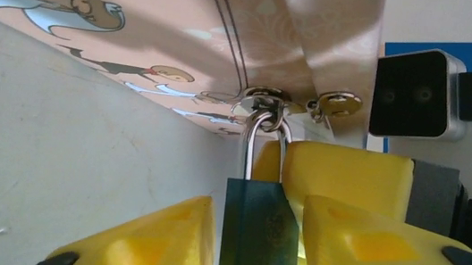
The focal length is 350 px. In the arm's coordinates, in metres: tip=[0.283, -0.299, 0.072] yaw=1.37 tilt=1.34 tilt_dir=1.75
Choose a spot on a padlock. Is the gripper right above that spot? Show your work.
Padlock: pixel (261, 230)
Going straight down, the gripper lands at: (258, 213)
Gap right in the picture ≈ -0.002 m
Gap up in the picture ≈ -0.004 m
Picture right, in the arm's axes = (cos(yaw), sin(yaw)) = (cos(1.37), sin(1.37)) = (0.199, 0.980)
Picture up, in the arm's axes = (-sin(yaw), cos(yaw)) = (-0.980, 0.199)
Move = gap right · picture right + gap up · picture up = -0.002 · (0.199, 0.980) + (-0.004) · (-0.980, 0.199) = (0.004, -0.003) m
Goal = tip + move = (0.283, -0.299) + (0.004, -0.003) = (0.287, -0.302) m
Length of the move = √(0.004² + (-0.003)²) = 0.005 m
Lined up (within 0.02 m)? 0.005 < 0.02, so yes
